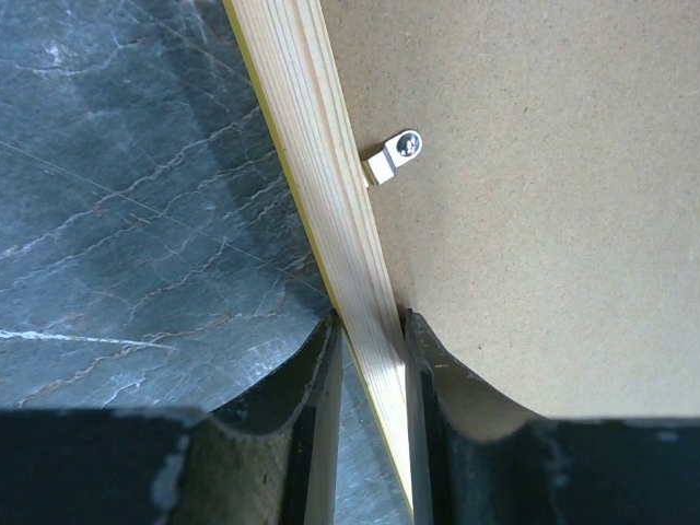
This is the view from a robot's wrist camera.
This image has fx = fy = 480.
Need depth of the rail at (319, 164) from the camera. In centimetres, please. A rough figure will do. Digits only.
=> 12
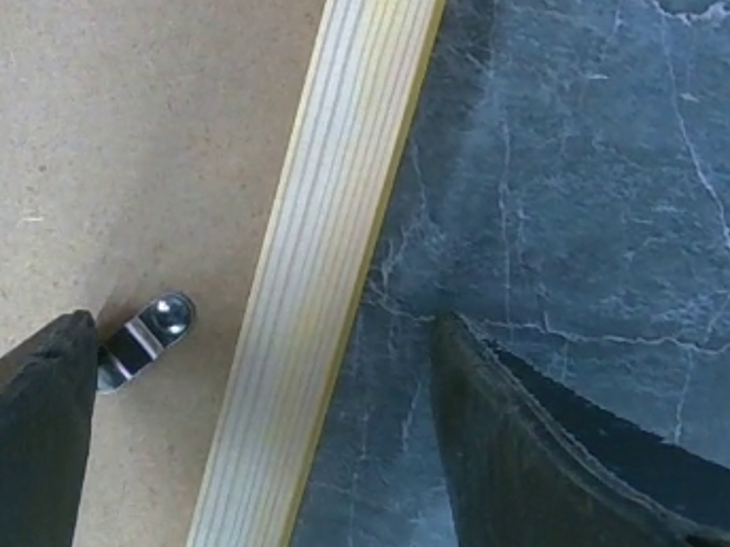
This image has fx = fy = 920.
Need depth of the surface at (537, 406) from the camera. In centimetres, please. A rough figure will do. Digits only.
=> 10
